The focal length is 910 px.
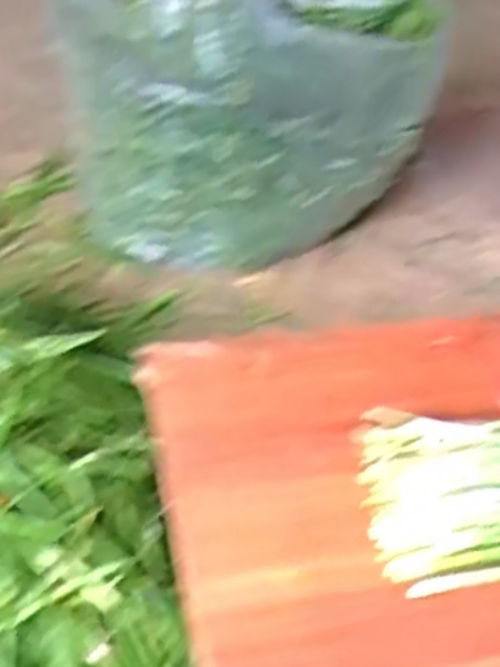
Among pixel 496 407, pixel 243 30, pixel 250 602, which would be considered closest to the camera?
pixel 250 602

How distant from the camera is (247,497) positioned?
2.018ft

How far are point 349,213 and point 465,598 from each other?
2.969 ft

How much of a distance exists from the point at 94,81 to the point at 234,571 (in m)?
0.776

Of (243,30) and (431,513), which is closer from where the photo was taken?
(431,513)

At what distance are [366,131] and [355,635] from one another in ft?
2.745

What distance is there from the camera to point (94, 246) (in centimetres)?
130.9

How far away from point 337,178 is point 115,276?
13.51 inches

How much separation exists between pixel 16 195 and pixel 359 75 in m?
0.580

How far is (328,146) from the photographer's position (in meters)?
1.230

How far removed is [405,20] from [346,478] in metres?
0.799

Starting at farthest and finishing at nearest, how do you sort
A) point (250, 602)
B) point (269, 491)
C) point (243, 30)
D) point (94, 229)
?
point (94, 229), point (243, 30), point (269, 491), point (250, 602)

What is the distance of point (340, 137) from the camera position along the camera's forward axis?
1230 millimetres

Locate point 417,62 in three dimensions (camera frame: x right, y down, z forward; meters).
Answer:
(0.205, -0.331, 1.128)

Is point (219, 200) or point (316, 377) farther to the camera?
point (219, 200)

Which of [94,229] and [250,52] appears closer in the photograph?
[250,52]

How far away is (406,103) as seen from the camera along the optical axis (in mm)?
1193

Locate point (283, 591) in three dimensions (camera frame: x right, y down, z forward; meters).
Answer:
(0.021, 0.161, 0.558)

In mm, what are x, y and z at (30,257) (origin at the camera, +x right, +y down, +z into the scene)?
(-318, -109, 1331)

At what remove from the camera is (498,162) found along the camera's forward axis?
1348 millimetres

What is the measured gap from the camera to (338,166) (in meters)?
1.264

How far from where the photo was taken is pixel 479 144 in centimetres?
131.9

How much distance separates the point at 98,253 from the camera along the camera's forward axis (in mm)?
1317
